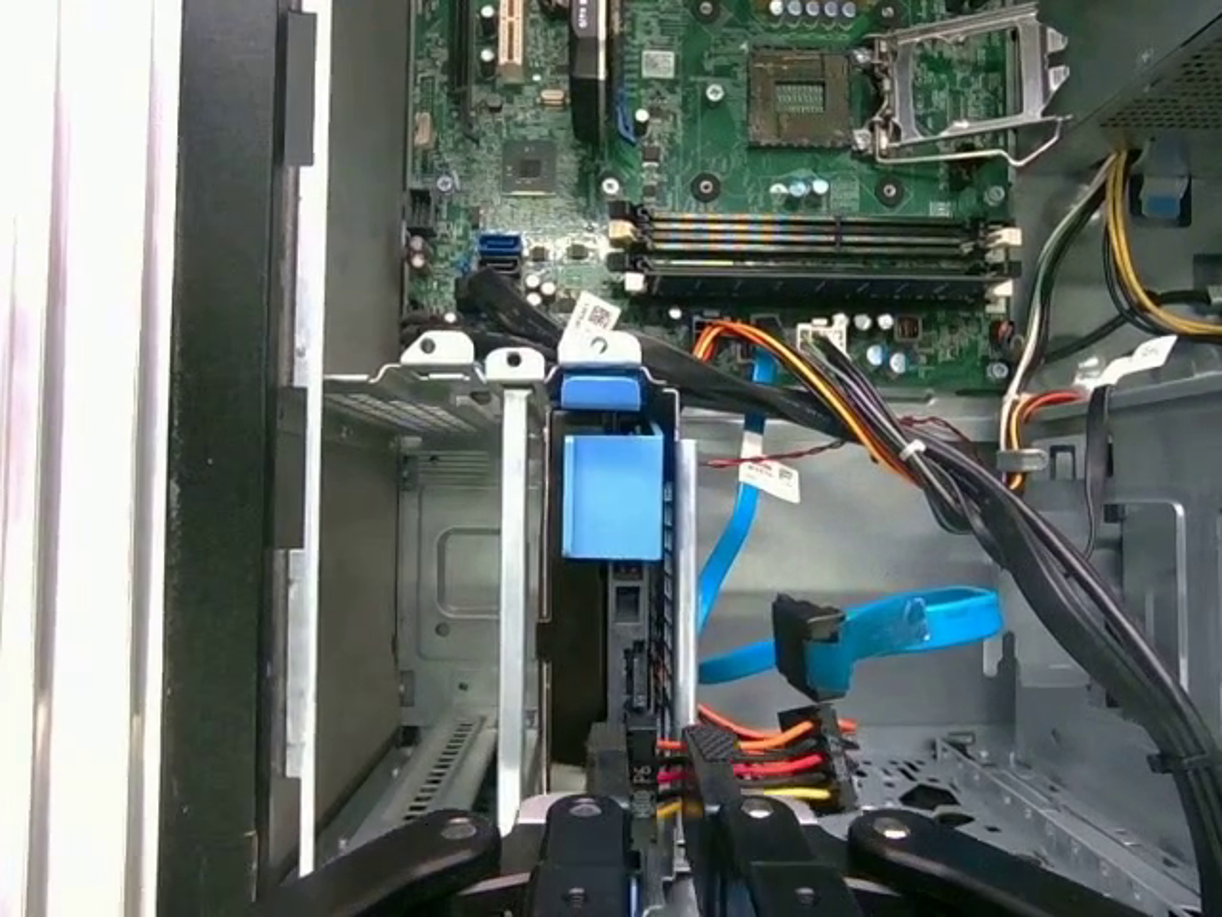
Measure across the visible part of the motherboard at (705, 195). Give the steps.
Physical span ≈ 24.2 cm
Opposite edges: (405, 195), (1009, 195)
Apparent span = 1009 - 405 = 604 px
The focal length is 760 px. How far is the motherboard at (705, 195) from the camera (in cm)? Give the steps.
Distance = focal length · physical span / apparent span = 760 · 24.2 / 604 = 30.5 cm
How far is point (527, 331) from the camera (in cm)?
24.4
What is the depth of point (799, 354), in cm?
25.5
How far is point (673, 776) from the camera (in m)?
0.156
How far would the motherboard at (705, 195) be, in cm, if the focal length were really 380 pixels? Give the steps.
Distance = focal length · physical span / apparent span = 380 · 24.2 / 604 = 15.2 cm
